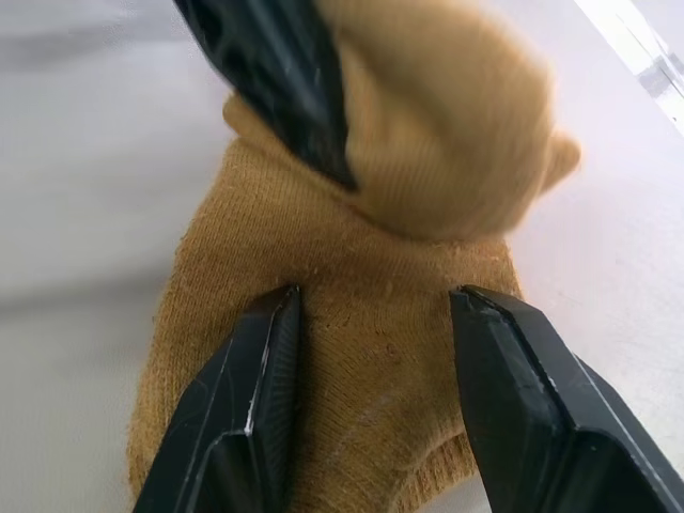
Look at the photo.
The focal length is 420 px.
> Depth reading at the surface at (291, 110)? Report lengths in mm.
80 mm
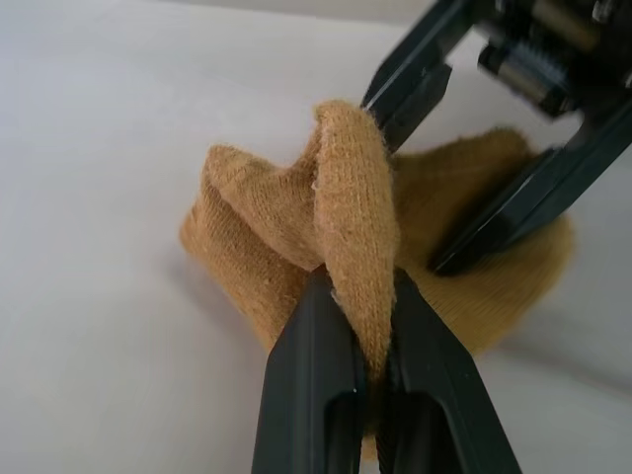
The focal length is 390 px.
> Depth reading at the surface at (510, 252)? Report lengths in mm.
112 mm
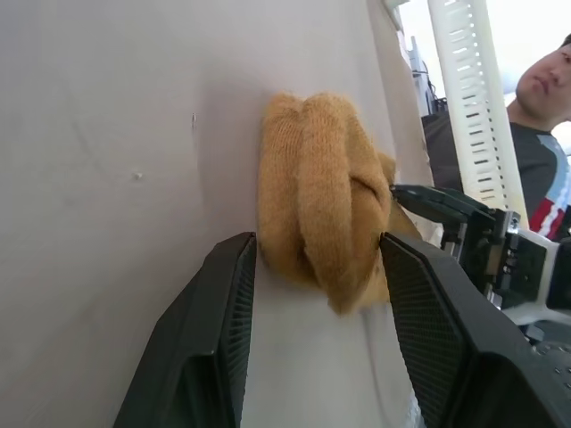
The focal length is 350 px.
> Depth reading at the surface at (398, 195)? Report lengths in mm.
207 mm
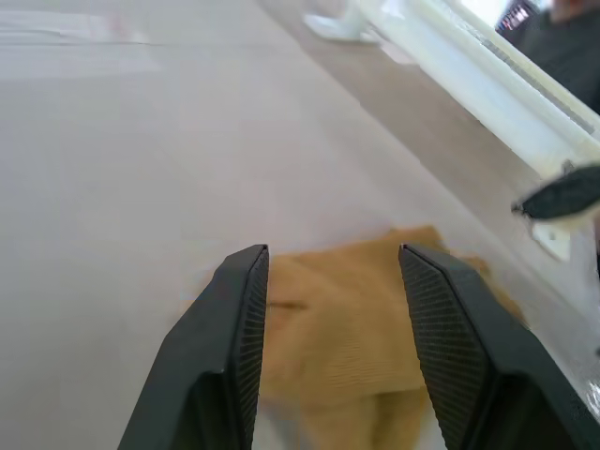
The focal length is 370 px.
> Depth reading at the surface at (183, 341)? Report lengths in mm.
63 mm
